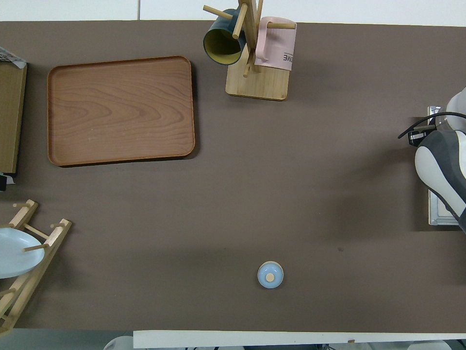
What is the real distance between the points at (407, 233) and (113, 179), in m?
0.758
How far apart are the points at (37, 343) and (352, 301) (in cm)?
159.6
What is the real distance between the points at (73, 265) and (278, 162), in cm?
57.1
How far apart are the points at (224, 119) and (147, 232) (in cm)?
34.6
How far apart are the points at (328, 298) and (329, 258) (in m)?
0.097
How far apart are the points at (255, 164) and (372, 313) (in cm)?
47.0
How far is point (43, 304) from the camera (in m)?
0.815
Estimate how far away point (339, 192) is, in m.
0.848
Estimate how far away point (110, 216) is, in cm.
83.8
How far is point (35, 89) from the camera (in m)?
0.877
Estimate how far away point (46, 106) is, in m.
0.860
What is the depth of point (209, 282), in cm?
83.0
